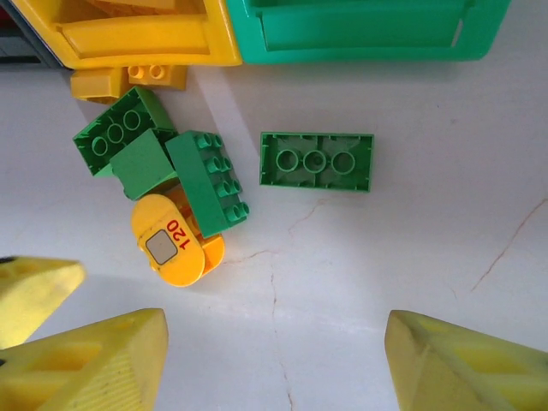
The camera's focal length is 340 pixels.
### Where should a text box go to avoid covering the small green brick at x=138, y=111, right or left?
Right

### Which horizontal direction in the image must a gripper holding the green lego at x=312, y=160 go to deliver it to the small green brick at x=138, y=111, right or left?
Left

